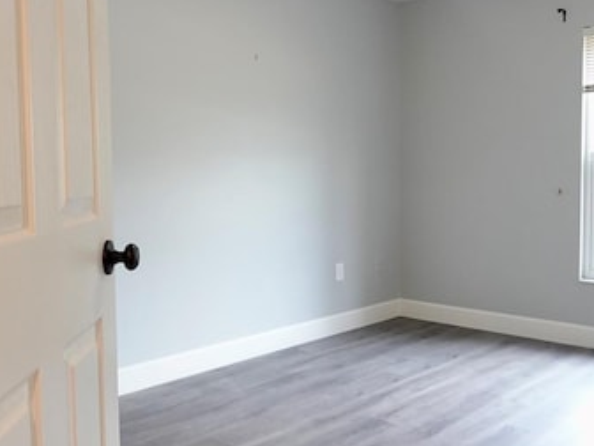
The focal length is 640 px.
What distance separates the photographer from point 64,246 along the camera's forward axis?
3.31ft

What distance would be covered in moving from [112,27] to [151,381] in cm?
185

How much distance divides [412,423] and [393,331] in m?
1.73

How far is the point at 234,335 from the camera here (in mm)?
3924

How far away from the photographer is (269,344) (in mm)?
4102

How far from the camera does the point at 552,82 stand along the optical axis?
4.12 m

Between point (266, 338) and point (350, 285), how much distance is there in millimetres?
906

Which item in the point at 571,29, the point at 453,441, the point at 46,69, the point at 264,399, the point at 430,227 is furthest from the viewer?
the point at 430,227

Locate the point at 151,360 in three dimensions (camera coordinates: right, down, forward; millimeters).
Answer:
(-782, 738, 3492)

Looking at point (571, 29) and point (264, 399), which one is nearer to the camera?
point (264, 399)

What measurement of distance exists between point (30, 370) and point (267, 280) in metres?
3.25

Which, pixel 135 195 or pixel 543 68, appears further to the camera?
pixel 543 68

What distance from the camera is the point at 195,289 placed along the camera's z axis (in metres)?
3.72

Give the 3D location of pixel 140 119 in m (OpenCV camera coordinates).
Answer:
(-0.82, -0.54, 3.39)

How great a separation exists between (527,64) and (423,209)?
1338mm

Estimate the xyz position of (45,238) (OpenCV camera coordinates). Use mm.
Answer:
(-356, 21, 925)

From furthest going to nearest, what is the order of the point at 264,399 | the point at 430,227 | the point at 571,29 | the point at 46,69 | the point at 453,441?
1. the point at 430,227
2. the point at 571,29
3. the point at 264,399
4. the point at 453,441
5. the point at 46,69

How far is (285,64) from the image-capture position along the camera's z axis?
13.7 ft

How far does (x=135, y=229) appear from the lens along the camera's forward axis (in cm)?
340

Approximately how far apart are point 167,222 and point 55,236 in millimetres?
2614

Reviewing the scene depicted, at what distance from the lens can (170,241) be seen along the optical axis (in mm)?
3578

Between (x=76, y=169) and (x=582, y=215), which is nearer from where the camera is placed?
(x=76, y=169)

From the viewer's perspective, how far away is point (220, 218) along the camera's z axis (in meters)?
3.83
